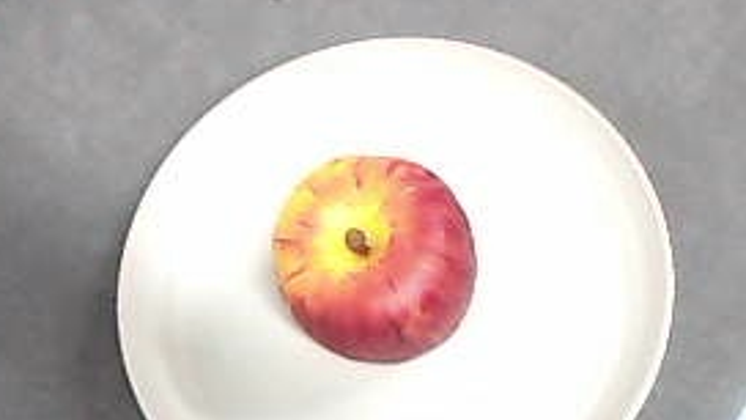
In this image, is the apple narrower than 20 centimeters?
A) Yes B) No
A) Yes
